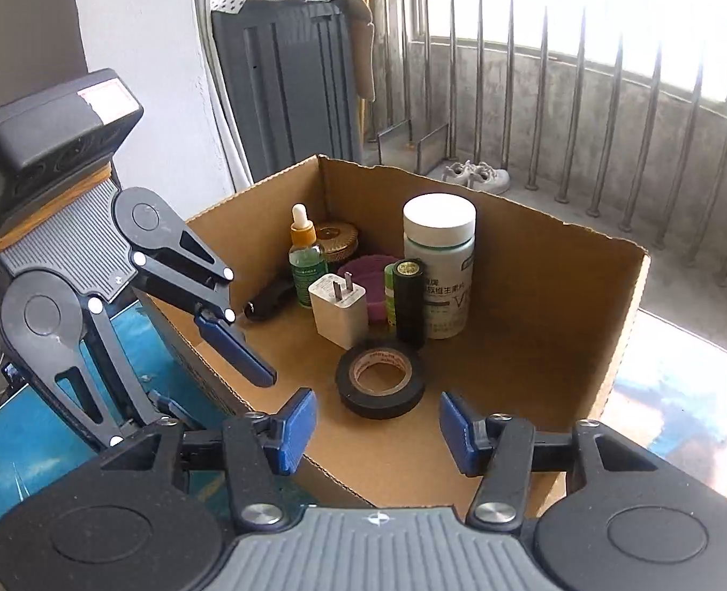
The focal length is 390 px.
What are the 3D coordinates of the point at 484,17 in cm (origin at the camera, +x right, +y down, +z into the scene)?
(48.6, -115.2, 131.2)

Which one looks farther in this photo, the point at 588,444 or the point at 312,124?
the point at 312,124

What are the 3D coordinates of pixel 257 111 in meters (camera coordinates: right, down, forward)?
(-0.303, -0.521, 1.028)

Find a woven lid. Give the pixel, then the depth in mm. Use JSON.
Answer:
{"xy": [337, 240], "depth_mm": 404}

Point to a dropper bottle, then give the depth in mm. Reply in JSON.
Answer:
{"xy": [305, 259], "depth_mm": 377}

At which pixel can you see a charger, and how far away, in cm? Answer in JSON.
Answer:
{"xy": [338, 310], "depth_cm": 33.1}

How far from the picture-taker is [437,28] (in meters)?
1.512

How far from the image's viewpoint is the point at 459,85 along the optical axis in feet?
5.286

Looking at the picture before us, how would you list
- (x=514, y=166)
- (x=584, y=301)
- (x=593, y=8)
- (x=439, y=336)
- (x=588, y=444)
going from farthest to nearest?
(x=514, y=166) > (x=593, y=8) > (x=439, y=336) > (x=584, y=301) > (x=588, y=444)

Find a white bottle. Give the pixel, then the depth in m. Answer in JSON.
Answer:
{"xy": [439, 264], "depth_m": 0.306}

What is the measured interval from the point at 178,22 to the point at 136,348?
0.783 metres

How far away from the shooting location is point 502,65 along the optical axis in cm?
139.3

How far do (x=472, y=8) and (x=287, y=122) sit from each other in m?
0.990

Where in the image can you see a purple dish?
[364, 281]

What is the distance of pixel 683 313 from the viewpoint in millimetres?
964

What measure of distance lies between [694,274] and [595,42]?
2.964ft

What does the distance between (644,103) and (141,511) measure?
154.7cm

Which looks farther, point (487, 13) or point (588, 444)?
point (487, 13)

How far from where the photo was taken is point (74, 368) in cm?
12.6

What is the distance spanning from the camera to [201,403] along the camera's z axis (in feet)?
1.093

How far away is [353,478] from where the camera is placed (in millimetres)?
262

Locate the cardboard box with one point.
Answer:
[618, 313]

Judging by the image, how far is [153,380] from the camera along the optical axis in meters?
0.358
